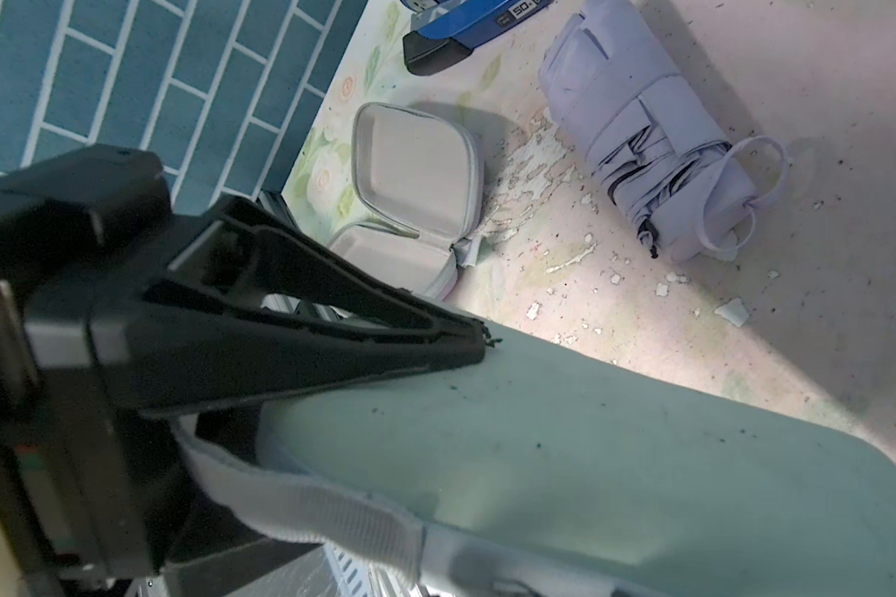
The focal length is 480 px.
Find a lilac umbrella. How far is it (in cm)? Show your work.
Location: (635, 119)
Endpoints: (553, 43), (753, 234)
Apparent size = √((753 − 553)² + (234 − 43)²) = 277 px
True size ≈ 16.3 cm
Depth = focal length × true size ÷ apparent size = 480 × 16.3 ÷ 277 = 28.2 cm
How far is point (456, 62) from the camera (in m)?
0.418
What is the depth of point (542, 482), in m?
0.101
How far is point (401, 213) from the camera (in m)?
0.430
